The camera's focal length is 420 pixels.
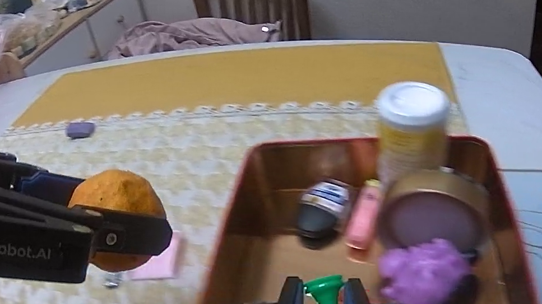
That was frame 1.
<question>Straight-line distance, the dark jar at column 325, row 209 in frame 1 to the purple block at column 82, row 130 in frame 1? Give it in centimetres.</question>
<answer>37.3cm.</answer>
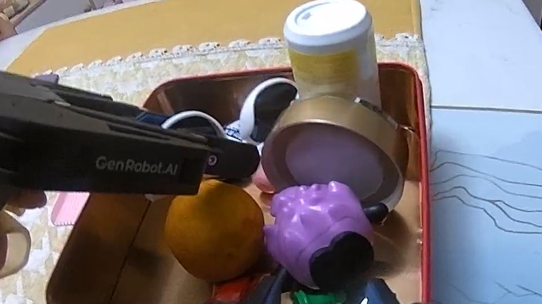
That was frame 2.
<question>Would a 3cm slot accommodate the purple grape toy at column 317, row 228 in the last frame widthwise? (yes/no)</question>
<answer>No.</answer>
